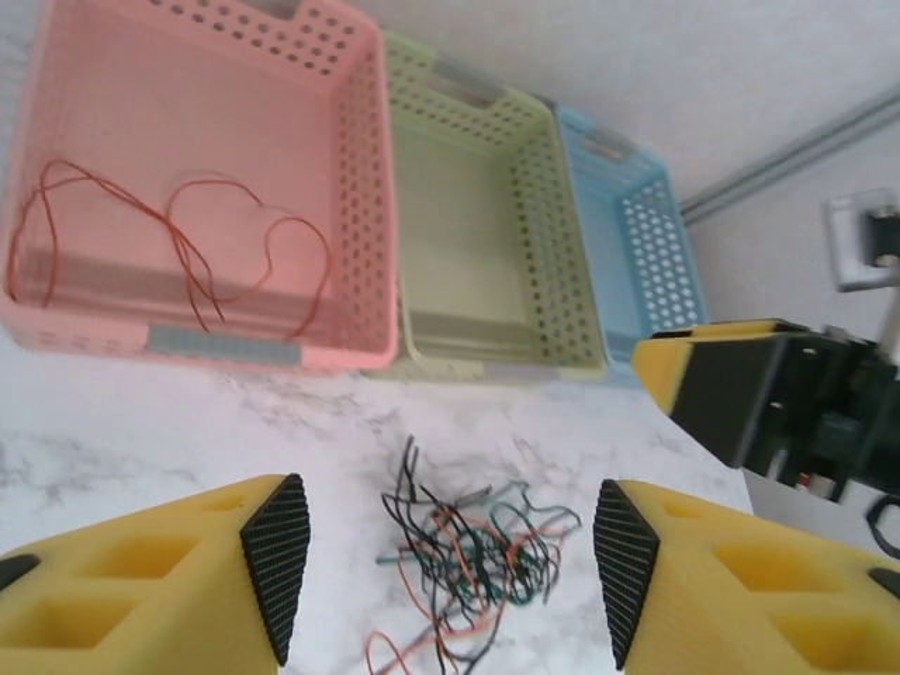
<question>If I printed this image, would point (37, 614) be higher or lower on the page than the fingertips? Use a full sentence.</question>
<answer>In the image, point (37, 614) appears lower than the fingertips.</answer>
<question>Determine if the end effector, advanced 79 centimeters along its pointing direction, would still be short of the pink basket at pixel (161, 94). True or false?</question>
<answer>false</answer>
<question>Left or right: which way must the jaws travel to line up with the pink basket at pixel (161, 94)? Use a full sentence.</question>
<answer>The side of the gripper that the pink basket at pixel (161, 94) is on is the left.</answer>
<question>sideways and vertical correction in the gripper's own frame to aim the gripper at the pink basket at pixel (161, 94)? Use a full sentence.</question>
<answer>To line the gripper up with the pink basket at pixel (161, 94) in its own frame, it should move 21.8 centimeters to the left and 3.3 centimeters up.</answer>
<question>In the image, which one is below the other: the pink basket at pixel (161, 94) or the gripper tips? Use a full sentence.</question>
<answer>In the image, the gripper tips are below the pink basket at pixel (161, 94).</answer>
